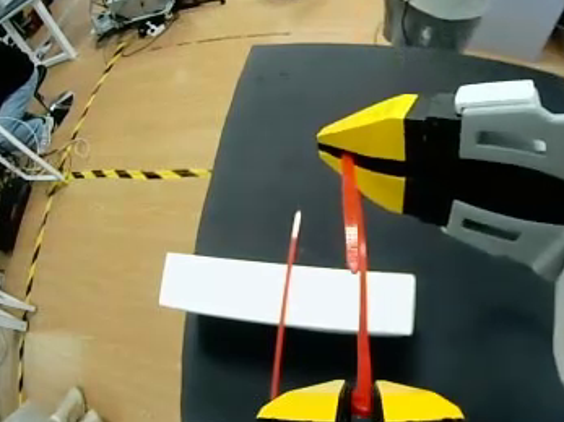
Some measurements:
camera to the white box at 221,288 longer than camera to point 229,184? No.
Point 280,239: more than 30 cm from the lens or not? Yes.
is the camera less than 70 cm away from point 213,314 Yes.
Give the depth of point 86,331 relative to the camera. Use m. About 1.342 m.
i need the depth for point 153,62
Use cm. About 192.6 cm.
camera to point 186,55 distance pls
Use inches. About 73.9 in.
